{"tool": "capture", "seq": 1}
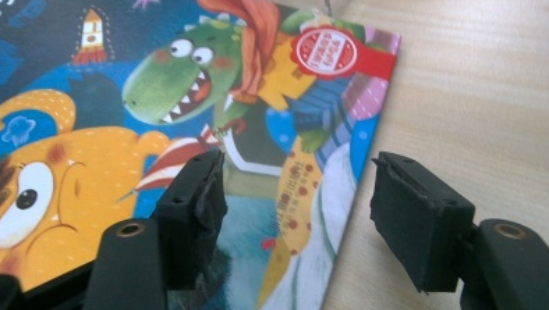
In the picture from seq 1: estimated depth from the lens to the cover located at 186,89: 14.9 cm
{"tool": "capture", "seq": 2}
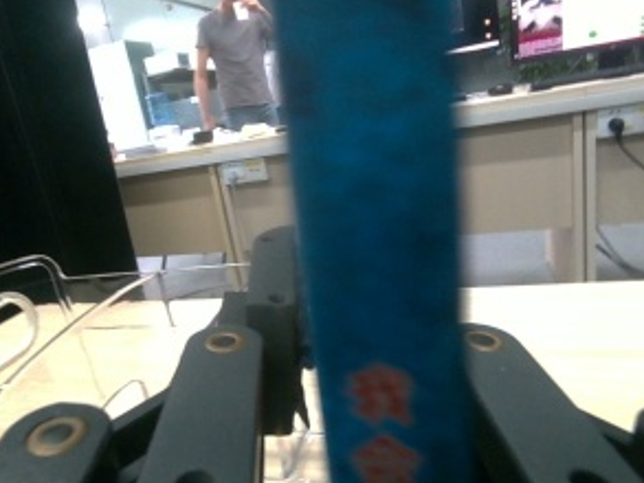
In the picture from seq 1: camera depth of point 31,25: 16.6 cm
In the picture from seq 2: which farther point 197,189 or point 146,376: point 197,189
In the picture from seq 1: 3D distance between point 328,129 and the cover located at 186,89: 7.2 cm
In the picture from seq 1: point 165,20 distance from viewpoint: 16.8 cm
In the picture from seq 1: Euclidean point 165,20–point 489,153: 17.5 cm
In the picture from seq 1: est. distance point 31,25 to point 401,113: 20.6 cm
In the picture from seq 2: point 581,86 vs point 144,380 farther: point 581,86
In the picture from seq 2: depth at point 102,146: 137.4 cm
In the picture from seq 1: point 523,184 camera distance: 11.8 cm
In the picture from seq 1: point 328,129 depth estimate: 14.1 cm
